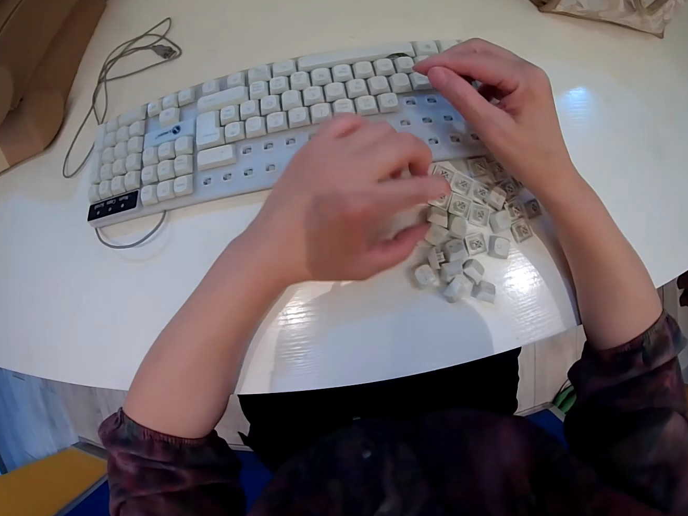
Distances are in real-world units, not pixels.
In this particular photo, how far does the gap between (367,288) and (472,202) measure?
11.1cm

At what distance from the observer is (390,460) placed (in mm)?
253

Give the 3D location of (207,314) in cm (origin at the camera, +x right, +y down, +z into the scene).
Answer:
(-9.3, 4.0, 20.4)

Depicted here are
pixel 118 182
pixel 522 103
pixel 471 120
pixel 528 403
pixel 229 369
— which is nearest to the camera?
pixel 522 103

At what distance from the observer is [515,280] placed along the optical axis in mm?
244

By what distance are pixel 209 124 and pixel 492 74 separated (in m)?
0.228

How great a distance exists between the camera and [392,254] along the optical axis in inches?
8.41

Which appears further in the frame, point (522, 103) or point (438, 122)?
point (438, 122)

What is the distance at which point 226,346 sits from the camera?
20.8 centimetres

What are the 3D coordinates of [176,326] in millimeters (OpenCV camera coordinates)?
(-123, 53, 212)

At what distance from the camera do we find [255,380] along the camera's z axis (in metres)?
0.251

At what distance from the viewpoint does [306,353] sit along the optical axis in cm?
25.4

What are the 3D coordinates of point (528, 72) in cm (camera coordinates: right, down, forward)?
(11.4, -10.8, 14.5)

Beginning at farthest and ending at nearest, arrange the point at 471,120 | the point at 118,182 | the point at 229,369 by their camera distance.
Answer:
the point at 118,182 > the point at 229,369 > the point at 471,120

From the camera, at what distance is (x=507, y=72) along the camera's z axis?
15.2 centimetres

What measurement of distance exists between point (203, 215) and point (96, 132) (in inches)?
7.88

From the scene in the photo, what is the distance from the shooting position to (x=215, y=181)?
0.249 metres

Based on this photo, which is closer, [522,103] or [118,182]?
[522,103]

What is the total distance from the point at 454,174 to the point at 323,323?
0.162m

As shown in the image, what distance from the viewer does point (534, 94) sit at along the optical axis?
0.150 m

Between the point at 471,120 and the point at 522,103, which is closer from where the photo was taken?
the point at 522,103

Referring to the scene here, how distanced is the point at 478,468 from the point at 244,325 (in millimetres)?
217

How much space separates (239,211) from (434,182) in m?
0.166
